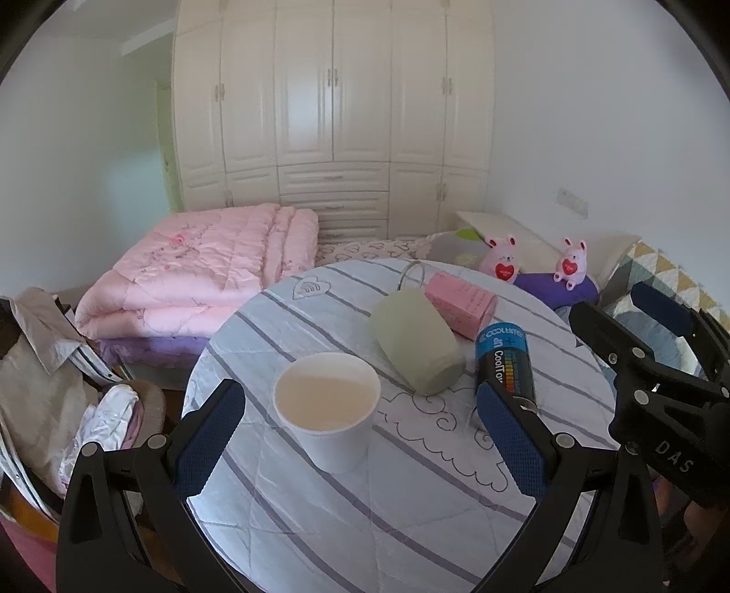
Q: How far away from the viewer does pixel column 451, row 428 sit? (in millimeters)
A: 243 millimeters.
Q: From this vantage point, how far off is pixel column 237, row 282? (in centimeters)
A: 81.6 centimeters.
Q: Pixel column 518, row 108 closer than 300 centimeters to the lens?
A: Yes.
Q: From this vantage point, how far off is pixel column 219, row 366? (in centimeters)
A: 30.4 centimeters.
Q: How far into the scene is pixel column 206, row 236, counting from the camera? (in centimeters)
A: 106.8 centimeters.
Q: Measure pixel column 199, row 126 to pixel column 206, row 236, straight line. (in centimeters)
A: 113.1 centimeters.
